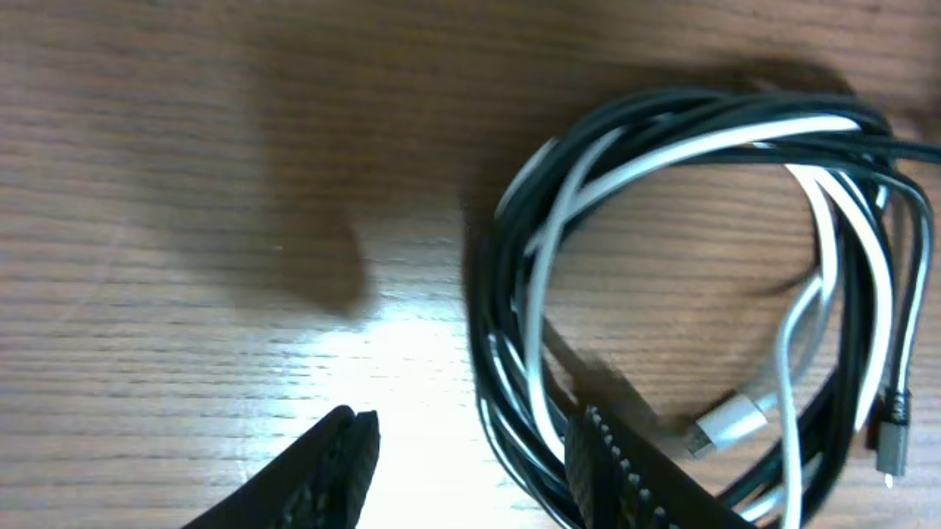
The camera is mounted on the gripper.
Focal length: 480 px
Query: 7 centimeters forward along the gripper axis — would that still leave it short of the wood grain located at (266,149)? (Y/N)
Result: N.
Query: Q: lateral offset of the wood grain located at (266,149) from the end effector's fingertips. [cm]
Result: 4.4 centimeters left.
